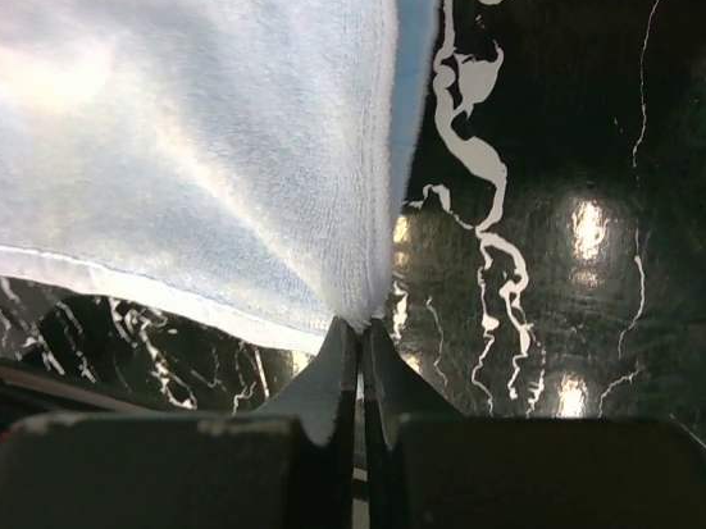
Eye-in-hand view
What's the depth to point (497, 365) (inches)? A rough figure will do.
Around 9 inches.
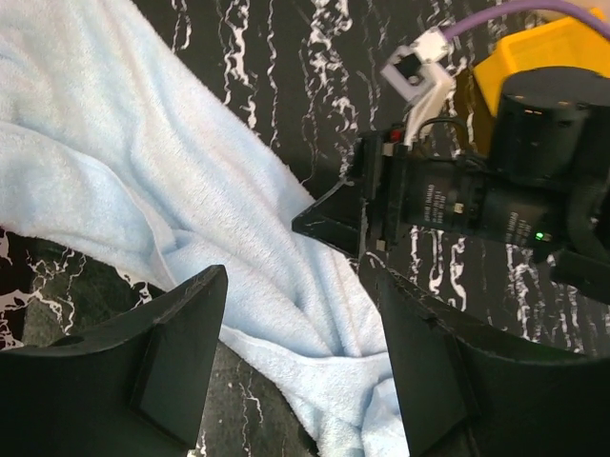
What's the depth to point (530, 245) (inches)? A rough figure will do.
Around 10 inches.
